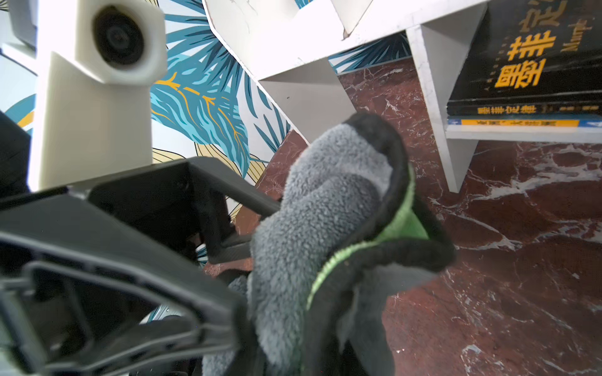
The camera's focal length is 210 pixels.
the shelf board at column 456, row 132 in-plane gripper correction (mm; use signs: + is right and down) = [167, -35]
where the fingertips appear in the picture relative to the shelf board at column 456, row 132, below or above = below
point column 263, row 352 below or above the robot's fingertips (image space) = below
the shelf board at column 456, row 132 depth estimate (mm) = 222
